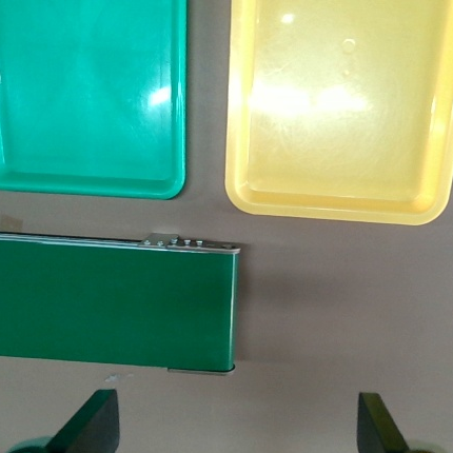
> What would it take, sideways and vertically, for the arm to point at the yellow tray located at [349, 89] (m)?
0.107 meters right, then 0.215 meters up
> Along the direction of approach, how far does the yellow tray lie ahead of the tips (m)?
~0.336 meters
